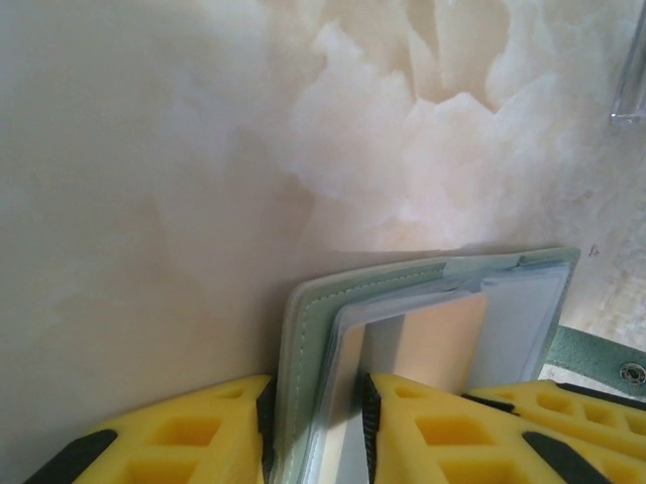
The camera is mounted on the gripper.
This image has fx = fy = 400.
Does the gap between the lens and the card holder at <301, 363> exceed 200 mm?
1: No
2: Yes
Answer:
1: No
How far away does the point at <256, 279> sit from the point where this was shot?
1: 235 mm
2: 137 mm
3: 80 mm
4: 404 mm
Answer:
3: 80 mm
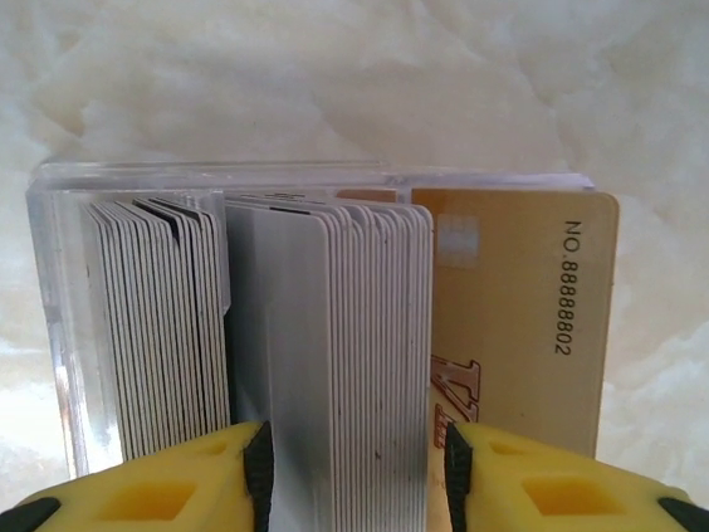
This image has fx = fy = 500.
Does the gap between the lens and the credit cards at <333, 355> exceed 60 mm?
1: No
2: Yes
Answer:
2: Yes
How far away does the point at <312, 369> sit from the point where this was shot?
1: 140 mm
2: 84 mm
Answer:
2: 84 mm
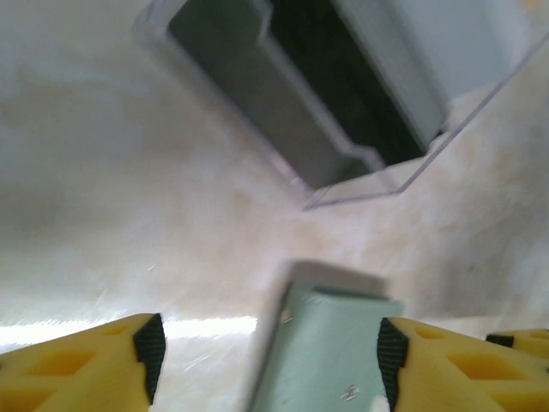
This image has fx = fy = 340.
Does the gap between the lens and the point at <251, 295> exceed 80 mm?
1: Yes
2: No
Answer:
1: Yes
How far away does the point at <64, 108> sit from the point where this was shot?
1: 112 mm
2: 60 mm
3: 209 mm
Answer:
1: 112 mm
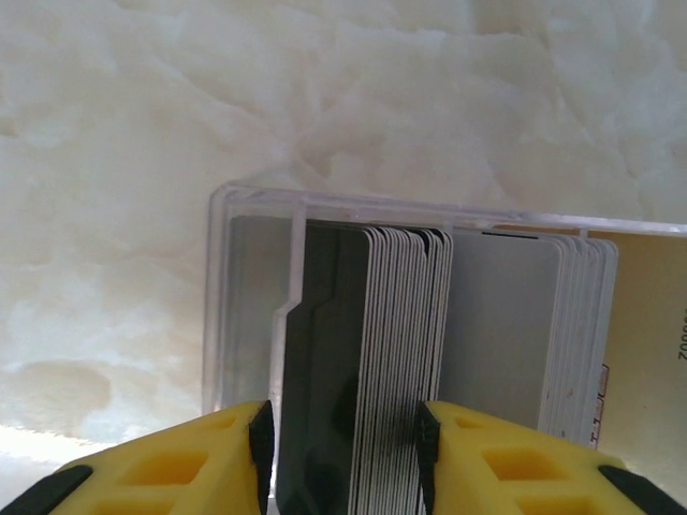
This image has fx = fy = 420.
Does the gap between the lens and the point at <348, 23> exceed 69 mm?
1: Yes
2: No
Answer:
1: Yes
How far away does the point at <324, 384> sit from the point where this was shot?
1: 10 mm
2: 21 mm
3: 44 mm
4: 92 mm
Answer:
4: 92 mm
